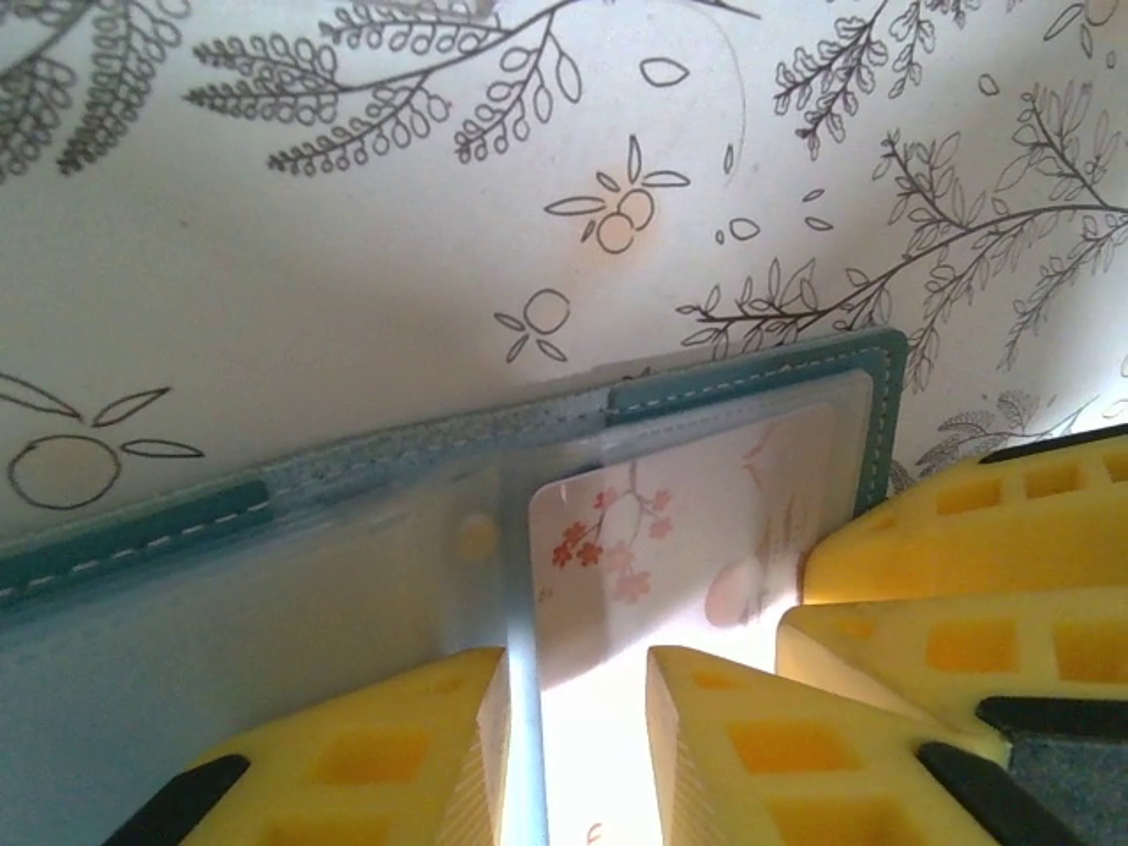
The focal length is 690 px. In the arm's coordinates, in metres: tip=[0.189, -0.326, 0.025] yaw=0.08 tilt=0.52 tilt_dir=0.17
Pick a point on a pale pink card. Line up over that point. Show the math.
Pale pink card: at (670, 529)
Where the gripper would land: (561, 648)
Error right in the image ≈ 0.019 m
Error up in the image ≈ 0.014 m
Image right, in the arm's axes = (cos(yaw), sin(yaw)) = (cos(0.08), sin(0.08)) = (0.997, 0.080)
Image up, in the arm's axes = (-sin(yaw), cos(yaw)) = (-0.080, 0.997)
Move = error right × image right + error up × image up = 0.019 × (0.997, 0.080) + 0.014 × (-0.080, 0.997) = (0.018, 0.015) m
New position = tip + move = (0.189, -0.326) + (0.018, 0.015) = (0.207, -0.311) m
Length of the move = √(0.018² + 0.015²) = 0.023 m
Lined up to begin with (within 0.02 m)? 0.023 ≥ 0.02, so no
